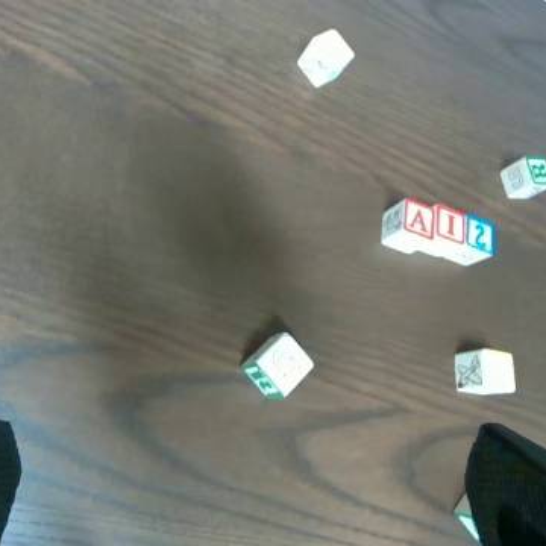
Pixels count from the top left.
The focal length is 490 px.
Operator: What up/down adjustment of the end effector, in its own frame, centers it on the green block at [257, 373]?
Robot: down: 0.126 meters
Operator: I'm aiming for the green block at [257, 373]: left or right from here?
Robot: right
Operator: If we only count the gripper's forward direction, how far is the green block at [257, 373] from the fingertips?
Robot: approximately 0.187 meters
